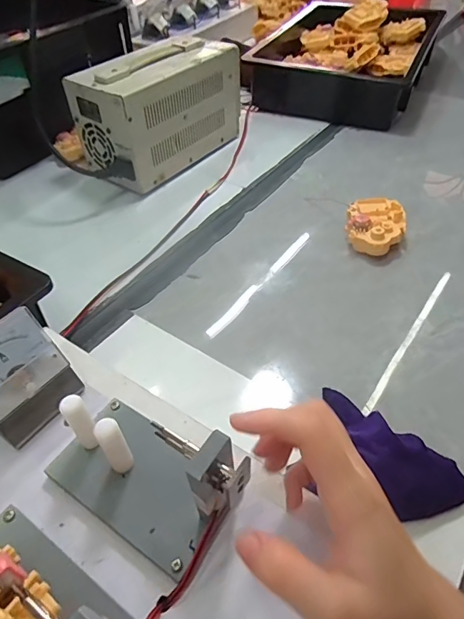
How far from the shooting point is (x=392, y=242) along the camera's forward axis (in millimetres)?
530

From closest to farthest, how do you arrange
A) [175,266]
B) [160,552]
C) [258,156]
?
[160,552], [175,266], [258,156]

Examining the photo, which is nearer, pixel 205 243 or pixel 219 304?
pixel 219 304

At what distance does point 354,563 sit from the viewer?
7.65 inches

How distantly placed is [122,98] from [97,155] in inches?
5.23

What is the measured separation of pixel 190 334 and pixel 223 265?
117 millimetres

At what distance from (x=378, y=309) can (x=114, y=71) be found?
1.586ft

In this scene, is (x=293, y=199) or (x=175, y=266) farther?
(x=293, y=199)

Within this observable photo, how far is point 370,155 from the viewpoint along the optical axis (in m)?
0.736

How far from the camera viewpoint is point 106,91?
0.566 meters

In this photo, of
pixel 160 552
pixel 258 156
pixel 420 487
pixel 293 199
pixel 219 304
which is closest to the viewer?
pixel 160 552

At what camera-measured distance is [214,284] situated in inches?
20.80

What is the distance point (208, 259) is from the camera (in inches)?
22.05

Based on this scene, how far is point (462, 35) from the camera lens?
1.109m

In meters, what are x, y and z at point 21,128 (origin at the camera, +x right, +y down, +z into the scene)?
(-0.325, -0.280, 0.658)

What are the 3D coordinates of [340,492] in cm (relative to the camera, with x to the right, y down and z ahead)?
(5.1, 8.6, 20.1)

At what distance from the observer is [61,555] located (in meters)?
0.265

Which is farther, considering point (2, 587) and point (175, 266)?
point (175, 266)

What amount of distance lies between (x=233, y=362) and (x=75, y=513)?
8.29 inches

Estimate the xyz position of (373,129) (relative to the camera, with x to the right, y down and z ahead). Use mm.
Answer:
(261, -331, 785)

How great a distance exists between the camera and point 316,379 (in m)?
0.425

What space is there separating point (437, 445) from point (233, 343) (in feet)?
0.707

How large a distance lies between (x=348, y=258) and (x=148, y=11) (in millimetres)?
791
